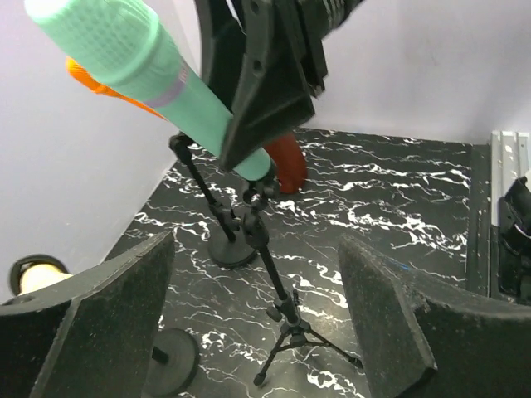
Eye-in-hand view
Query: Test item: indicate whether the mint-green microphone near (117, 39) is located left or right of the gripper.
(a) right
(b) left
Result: (b) left
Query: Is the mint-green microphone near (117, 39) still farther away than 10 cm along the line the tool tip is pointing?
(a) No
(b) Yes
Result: (a) No
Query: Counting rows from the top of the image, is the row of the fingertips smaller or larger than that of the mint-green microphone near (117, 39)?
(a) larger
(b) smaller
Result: (a) larger
